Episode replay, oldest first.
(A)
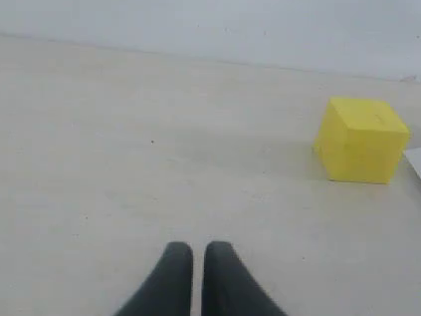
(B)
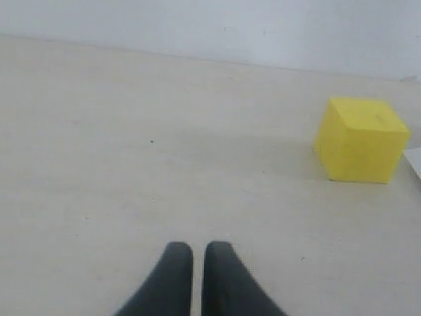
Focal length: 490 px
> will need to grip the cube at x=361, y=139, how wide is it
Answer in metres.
0.088 m
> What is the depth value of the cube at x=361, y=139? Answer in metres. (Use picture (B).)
0.452 m
